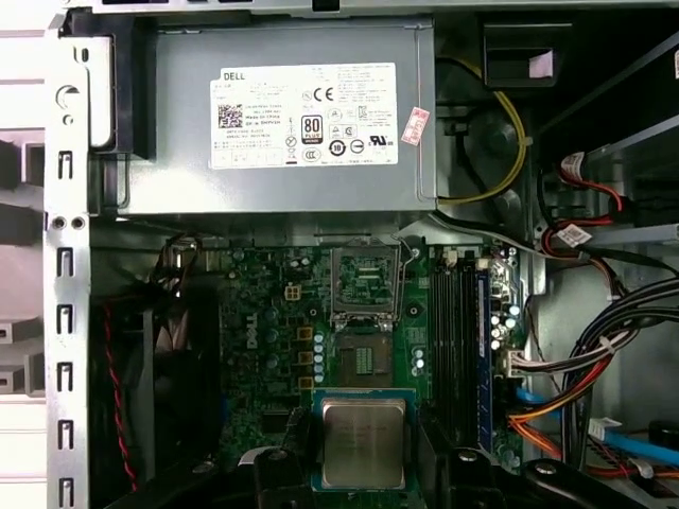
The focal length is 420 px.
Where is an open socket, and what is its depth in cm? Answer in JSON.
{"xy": [365, 361], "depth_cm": 31.3}
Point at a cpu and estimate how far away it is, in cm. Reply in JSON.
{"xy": [363, 443], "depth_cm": 14.8}
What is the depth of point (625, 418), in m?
0.328
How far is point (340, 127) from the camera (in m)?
0.174
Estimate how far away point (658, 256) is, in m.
0.251
